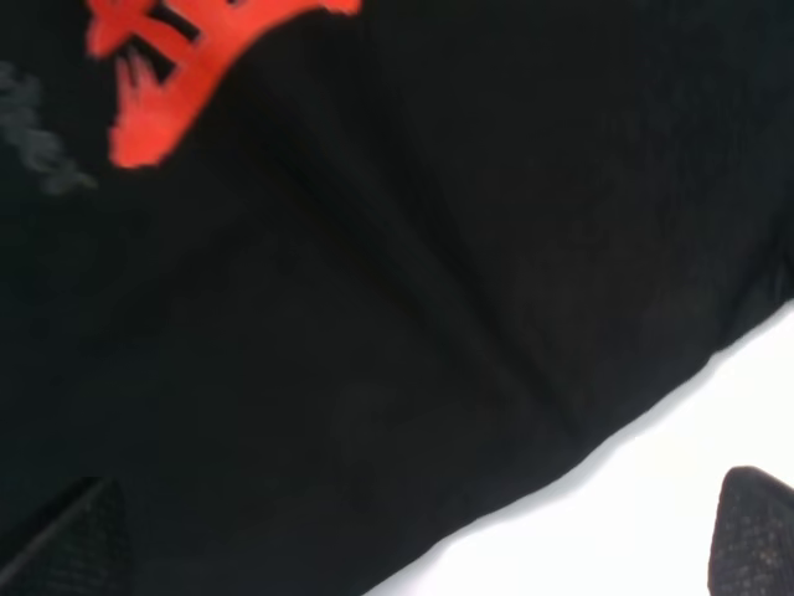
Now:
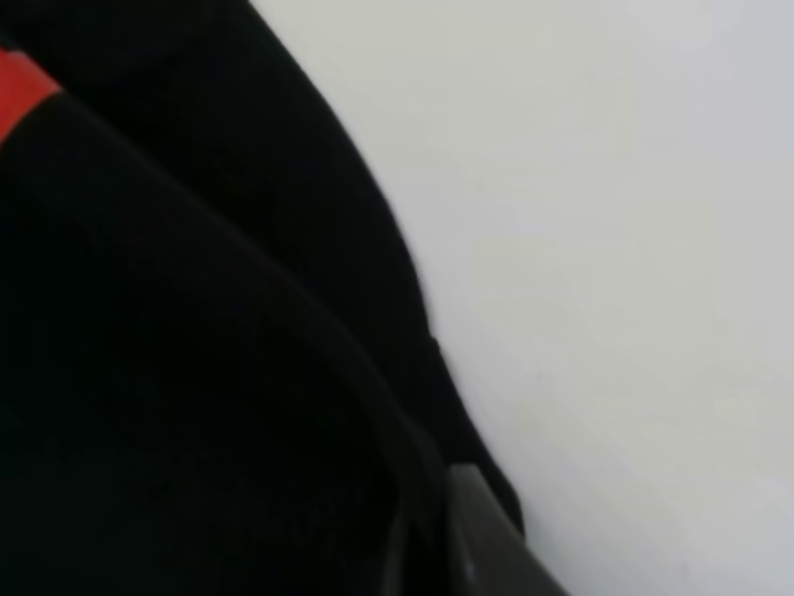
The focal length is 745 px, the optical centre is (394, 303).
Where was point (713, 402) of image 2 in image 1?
out of view
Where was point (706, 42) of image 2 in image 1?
out of view
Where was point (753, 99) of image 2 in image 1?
out of view
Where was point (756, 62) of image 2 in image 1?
out of view
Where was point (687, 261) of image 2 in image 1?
out of view
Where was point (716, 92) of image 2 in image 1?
out of view
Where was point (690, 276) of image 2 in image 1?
out of view
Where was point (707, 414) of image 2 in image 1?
out of view
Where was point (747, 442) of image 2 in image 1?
out of view
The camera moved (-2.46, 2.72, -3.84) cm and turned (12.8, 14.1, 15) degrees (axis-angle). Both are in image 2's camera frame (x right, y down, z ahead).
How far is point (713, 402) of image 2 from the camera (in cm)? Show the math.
In image 1: out of view, so can't triangulate
Depth ≈ 21.5 cm
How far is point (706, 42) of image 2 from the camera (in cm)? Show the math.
In image 1: out of view, so can't triangulate
Depth ≈ 21.5 cm
